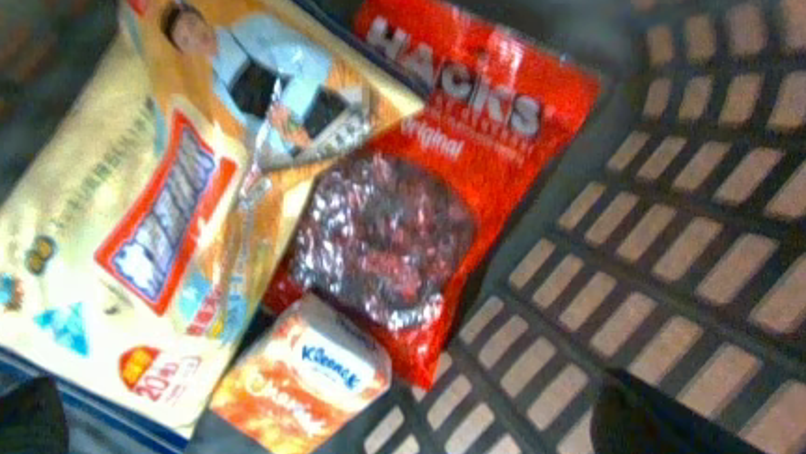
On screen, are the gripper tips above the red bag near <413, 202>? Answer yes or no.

No

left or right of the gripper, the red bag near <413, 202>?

Right

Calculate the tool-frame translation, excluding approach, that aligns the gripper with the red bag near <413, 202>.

0.036 m to the right, 0.051 m down

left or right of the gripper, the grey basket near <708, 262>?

Right

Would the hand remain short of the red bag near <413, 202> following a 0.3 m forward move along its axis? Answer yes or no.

No

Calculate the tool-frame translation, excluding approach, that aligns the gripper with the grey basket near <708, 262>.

0.131 m to the right, 0.042 m down

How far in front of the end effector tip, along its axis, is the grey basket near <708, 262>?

0.106 m

